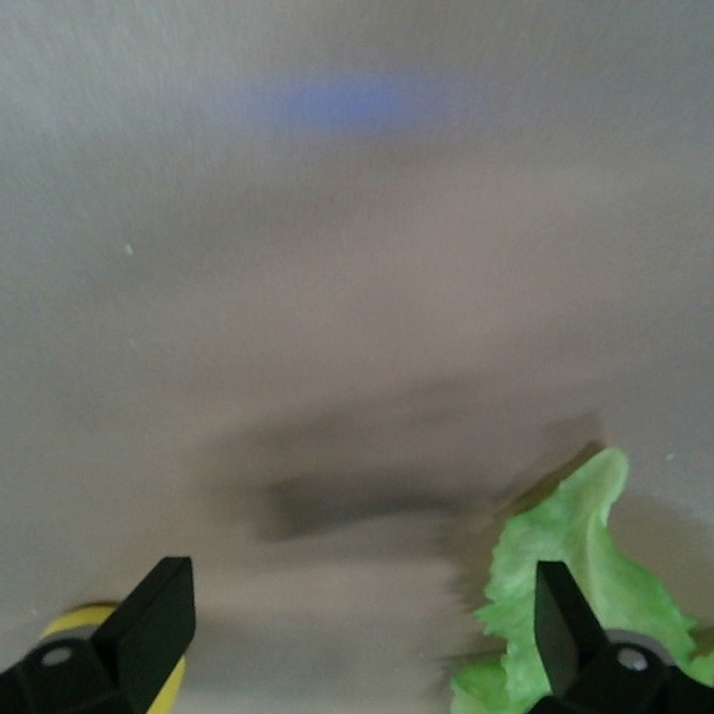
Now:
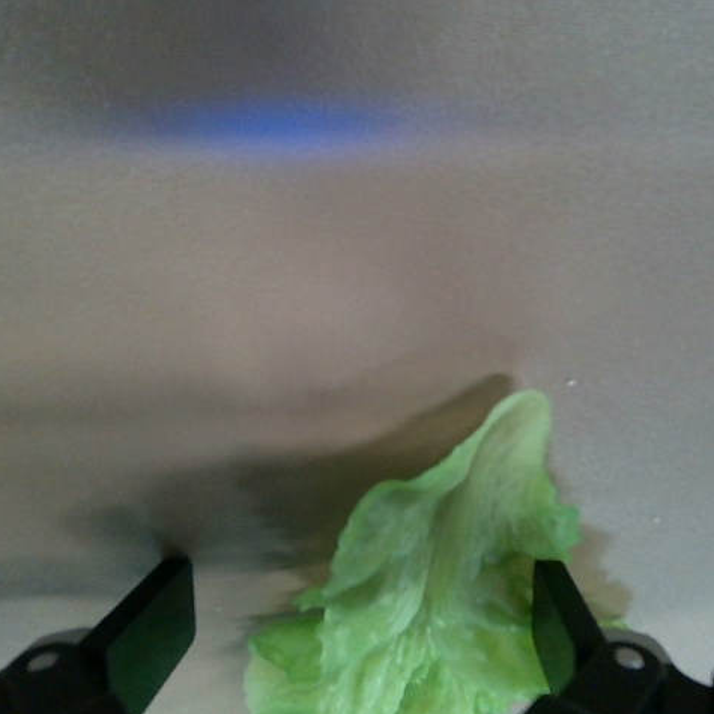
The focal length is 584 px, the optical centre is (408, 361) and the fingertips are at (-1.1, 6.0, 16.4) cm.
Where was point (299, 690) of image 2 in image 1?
out of view
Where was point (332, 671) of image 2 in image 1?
[519, 699]
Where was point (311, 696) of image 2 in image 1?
out of view
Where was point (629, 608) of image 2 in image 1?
out of view
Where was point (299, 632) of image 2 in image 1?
[490, 668]
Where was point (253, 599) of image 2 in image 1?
[448, 640]
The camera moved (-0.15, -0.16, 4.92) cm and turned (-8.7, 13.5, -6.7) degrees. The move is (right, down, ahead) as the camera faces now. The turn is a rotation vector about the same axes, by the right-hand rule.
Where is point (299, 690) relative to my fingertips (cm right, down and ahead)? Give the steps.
In image 1: out of view, so can't triangulate
Estimated depth ~ 15.3 cm
Right of the camera = (x - centre x) * depth / focal length = (299 - 408) * 15.3 / 584 = -2.9 cm
Down from the camera = (y - centre y) * depth / focal length = (690 - 361) * 15.3 / 584 = 8.6 cm
From the fingertips = (right, down, depth) - fingertips = (-2.9, 8.6, 15.3) - (-1.1, 6.0, 16.4) = (-1.8, 2.6, -1.1) cm
Would the fingertips close on that exact spot? no
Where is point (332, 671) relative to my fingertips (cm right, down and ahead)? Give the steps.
In image 1: (519, 699)
Lens distortion: small
Without the rotation = (519, 699) rotated by (8.7, -13.5, 6.7) degrees = (345, 589)
Disparity in y = 589 - 671 = -82 px
Pixels from centre = 589 - 361 = 228 px
Depth = (focal length * move down - pixels from centre * move ahead) / disparity = (584 * (-0.16) - 228 * 4.92) / (-82) = (-93.44 - 1121.76) / (-82) = -1215.2 / (-82) = 14.8 cm
Right of the camera = (x - centre x) * depth / focal length = (332 - 408) * 14.8 / 584 = -1.9 cm
Down from the camera = (y - centre y) * depth / focal length = (671 - 361) * 14.8 / 584 = 7.9 cm
From the fingertips = (right, down, depth) - fingertips = (-1.9, 7.9, 14.8) - (-1.1, 6.0, 16.4) = (-0.8, 1.9, -1.6) cm
Would the fingertips close on that exact spot? maybe
